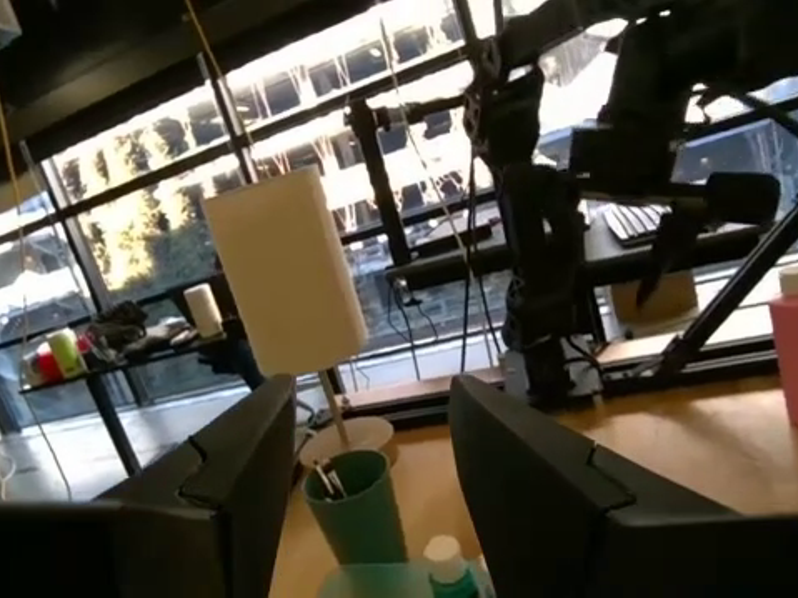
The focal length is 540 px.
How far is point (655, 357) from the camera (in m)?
0.727
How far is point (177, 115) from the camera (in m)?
3.522
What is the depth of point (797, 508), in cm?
45.0
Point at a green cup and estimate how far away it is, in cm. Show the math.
Pixel: (359, 522)
Opposite edges: (316, 519), (394, 503)
Apparent size = √((394 − 316)² + (519 − 503)²) = 80 px
Real size ≈ 7.2 cm
Depth = focal length × real size / apparent size = 540 × 7.2 / 80 = 48.6 cm
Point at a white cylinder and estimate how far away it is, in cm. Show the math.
Pixel: (200, 299)
Opposite edges: (196, 287), (214, 336)
Apparent size = √((214 − 196)² + (336 − 287)²) = 52 px
Real size ≈ 22.0 cm
Depth = focal length × real size / apparent size = 540 × 22.0 / 52 = 228.5 cm
